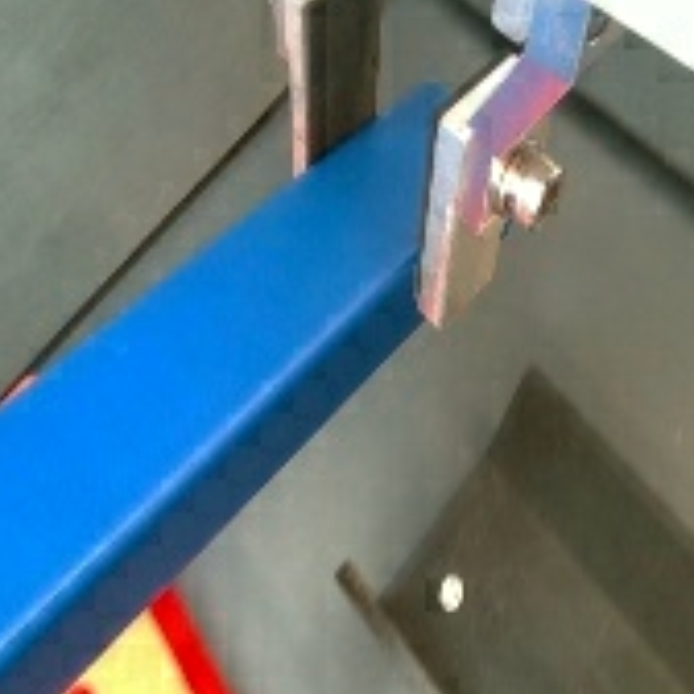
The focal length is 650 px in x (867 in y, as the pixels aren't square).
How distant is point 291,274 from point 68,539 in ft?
0.197

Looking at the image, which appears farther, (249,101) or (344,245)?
(249,101)

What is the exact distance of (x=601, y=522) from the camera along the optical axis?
0.869ft

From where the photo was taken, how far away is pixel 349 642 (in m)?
0.291

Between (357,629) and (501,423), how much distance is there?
0.314 ft

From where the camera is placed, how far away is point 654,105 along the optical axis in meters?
0.326

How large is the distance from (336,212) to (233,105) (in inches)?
10.06

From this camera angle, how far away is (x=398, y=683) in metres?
0.281

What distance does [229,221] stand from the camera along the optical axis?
38.0 cm

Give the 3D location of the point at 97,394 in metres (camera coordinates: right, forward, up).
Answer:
(-0.048, 0.123, -0.007)

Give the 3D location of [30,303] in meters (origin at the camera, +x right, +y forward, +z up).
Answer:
(-0.177, 0.361, 0.018)

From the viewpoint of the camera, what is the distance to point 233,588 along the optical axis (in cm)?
30.9

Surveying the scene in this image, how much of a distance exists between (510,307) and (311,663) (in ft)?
0.528

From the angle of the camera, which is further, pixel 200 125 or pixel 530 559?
pixel 200 125

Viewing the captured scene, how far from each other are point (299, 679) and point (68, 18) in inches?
11.08

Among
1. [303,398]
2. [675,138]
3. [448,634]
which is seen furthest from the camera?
[675,138]

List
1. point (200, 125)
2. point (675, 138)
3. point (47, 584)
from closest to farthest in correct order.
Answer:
point (47, 584)
point (675, 138)
point (200, 125)

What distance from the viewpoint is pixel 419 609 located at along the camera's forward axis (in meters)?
0.282

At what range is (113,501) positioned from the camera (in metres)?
0.112

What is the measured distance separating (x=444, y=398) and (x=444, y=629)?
0.084 metres

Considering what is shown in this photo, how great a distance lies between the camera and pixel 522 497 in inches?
11.38

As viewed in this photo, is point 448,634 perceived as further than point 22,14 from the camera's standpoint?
No

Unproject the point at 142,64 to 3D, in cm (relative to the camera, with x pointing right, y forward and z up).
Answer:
(-11.5, 36.2, 11.9)
